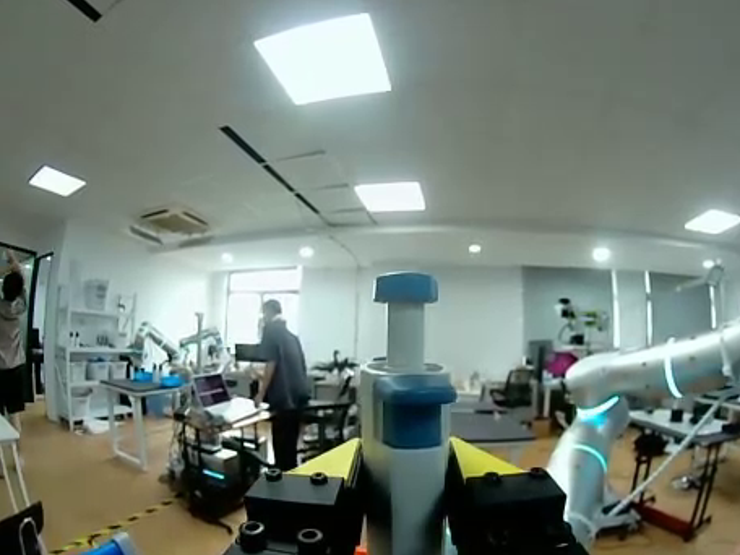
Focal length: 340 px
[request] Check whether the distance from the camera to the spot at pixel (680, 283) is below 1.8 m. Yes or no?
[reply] no
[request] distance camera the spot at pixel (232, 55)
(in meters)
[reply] 1.46 m
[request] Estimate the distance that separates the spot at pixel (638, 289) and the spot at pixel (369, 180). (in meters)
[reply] 5.01 m
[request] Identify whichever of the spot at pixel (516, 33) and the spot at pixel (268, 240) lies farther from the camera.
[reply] the spot at pixel (268, 240)
